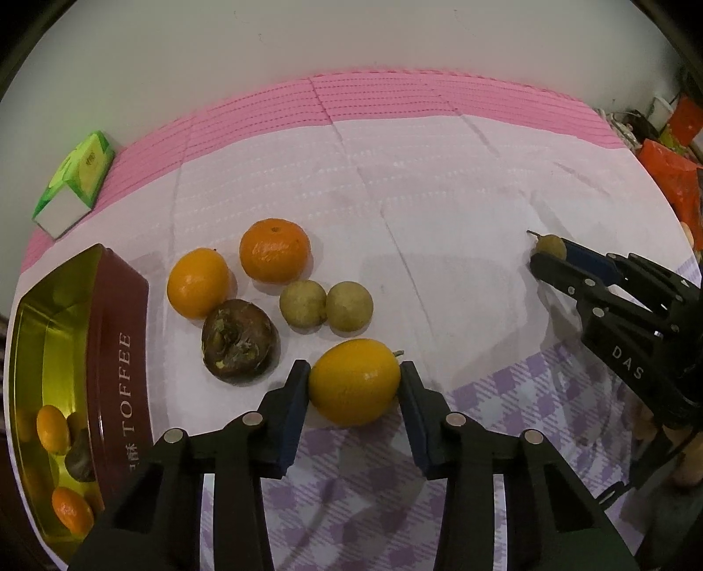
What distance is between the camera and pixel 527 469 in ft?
0.16

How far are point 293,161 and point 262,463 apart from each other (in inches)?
8.23

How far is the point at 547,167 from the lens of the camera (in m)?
0.21

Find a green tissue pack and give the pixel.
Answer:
(77, 180)

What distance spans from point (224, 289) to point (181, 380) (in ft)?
0.20

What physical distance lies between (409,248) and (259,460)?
0.454ft

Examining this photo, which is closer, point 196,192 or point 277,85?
point 196,192

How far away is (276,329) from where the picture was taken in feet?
0.46

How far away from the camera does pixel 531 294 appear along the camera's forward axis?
0.15 meters

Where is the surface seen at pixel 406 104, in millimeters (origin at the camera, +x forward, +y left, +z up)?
(243, -61, 215)

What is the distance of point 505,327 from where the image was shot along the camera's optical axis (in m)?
0.14

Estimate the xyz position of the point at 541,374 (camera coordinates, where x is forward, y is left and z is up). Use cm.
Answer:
(12.6, -11.2, -4.5)

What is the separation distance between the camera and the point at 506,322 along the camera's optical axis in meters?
0.14

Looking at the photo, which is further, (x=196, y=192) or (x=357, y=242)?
(x=196, y=192)

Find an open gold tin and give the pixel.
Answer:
(119, 352)

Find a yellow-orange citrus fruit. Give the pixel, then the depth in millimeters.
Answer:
(354, 391), 97 millimeters

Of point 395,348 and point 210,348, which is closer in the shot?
point 210,348

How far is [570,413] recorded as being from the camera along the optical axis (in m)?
0.11

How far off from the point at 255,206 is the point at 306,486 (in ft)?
0.59

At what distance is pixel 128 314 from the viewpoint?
0.12m

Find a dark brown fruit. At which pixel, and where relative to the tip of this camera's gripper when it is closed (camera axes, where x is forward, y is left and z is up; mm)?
(240, 343), offset (-15, 51, 13)
